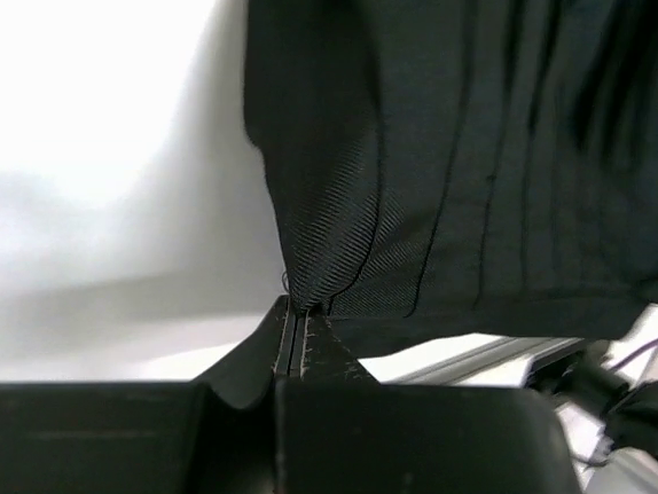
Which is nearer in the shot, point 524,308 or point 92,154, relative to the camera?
point 92,154

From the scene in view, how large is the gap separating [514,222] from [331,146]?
5.91 inches

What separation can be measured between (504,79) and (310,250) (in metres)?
0.151

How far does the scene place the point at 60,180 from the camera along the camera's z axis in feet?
0.564

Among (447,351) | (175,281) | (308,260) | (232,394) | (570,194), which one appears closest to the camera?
(232,394)

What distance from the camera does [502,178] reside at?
0.874 feet

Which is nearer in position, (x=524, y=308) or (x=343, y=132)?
(x=343, y=132)

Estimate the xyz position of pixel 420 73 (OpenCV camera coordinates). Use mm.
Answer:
(41, -79, 207)

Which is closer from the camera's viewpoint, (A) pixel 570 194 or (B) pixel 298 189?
(B) pixel 298 189

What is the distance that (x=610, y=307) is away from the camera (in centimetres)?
36.0

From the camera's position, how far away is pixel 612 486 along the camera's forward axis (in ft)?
2.634

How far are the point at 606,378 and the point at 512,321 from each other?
0.271 meters

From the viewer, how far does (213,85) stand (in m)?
0.191

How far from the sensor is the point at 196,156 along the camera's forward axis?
0.652 ft

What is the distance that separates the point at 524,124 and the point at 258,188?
159 mm

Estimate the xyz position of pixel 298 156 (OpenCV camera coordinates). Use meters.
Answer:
(-0.013, -0.037, 0.187)

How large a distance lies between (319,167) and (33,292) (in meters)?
0.129

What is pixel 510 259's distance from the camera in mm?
286

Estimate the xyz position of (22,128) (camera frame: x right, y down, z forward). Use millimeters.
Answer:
(-111, -43, 159)

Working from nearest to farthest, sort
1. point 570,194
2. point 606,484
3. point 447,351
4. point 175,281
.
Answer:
point 175,281 < point 570,194 < point 447,351 < point 606,484

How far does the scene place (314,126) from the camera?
18.9cm

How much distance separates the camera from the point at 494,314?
0.993ft

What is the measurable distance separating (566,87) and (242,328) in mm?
243
